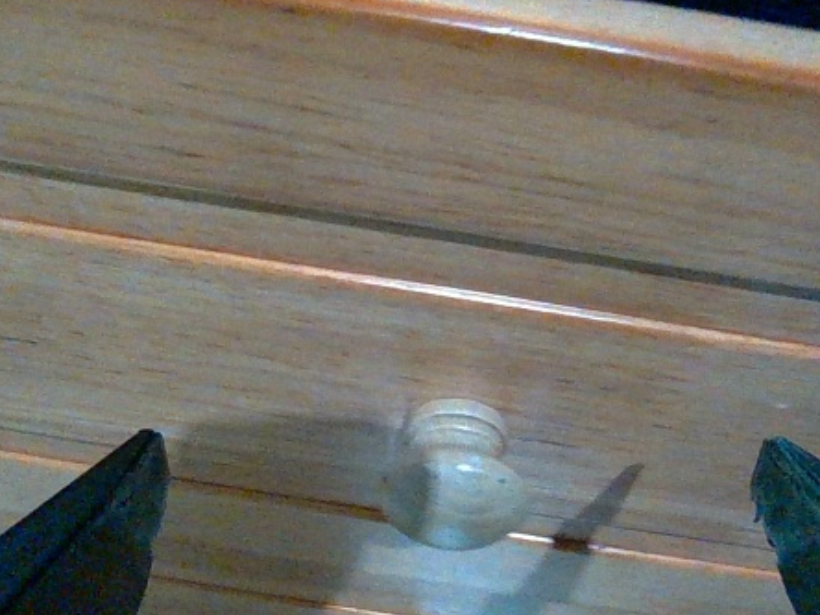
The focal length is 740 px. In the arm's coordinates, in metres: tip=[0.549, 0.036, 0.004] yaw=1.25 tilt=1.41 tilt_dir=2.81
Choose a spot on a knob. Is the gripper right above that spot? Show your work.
Knob: pixel (453, 481)
Spot straight below the gripper: (439, 526)
Gap right in the picture: about 0.002 m
Gap up in the picture: about 0.005 m
Picture right, in the arm's axes = (cos(yaw), sin(yaw)) = (cos(1.25), sin(1.25)) = (0.315, 0.949)
Picture up, in the arm's axes = (-sin(yaw), cos(yaw)) = (-0.949, 0.315)
Move = gap right * picture right + gap up * picture up = 0.002 * (0.315, 0.949) + 0.005 * (-0.949, 0.315) = (-0.004, 0.003) m
New position = tip + move = (0.549, 0.036) + (-0.004, 0.003) = (0.545, 0.039) m
Length of the move = sqrt((-0.004)^2 + 0.003^2) = 0.005 m
Lined up (within 0.02 m)? 0.005 < 0.02, so yes
